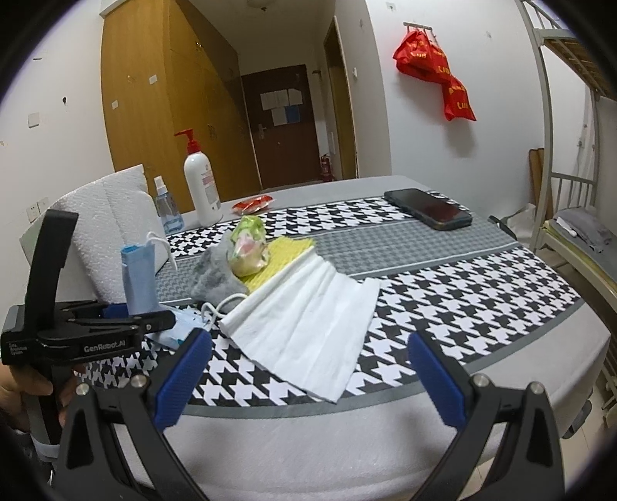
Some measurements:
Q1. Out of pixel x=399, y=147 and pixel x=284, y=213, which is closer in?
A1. pixel x=284, y=213

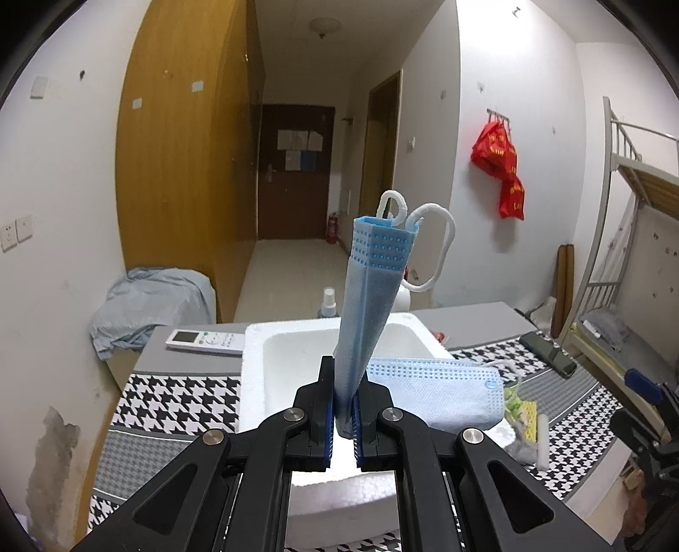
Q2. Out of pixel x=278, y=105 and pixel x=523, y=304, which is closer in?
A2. pixel x=523, y=304

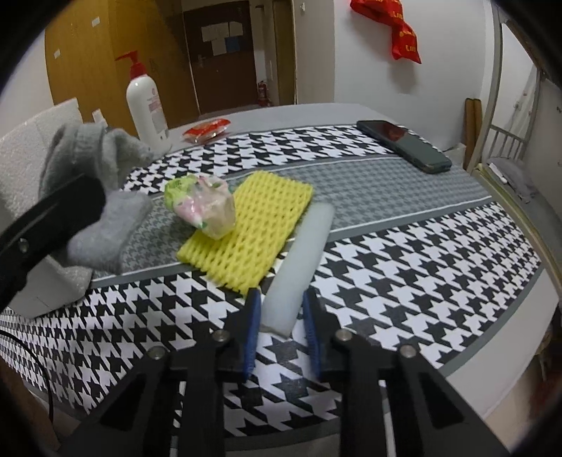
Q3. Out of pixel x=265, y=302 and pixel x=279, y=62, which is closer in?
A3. pixel x=265, y=302

